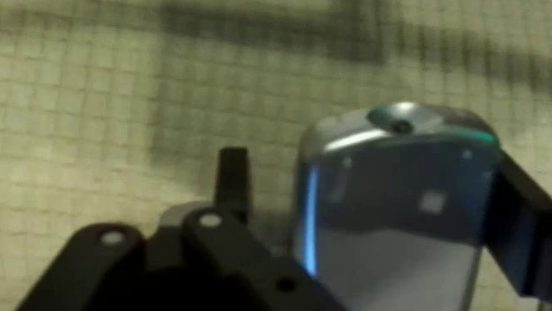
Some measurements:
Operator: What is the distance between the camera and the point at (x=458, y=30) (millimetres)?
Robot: 194mm
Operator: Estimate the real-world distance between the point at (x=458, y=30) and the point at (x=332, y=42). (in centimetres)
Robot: 4.3cm
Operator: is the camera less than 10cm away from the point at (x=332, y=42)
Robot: no
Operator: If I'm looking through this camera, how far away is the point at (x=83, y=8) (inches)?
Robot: 6.7in
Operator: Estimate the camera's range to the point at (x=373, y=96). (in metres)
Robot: 0.181m
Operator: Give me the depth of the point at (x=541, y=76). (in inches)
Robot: 7.7in
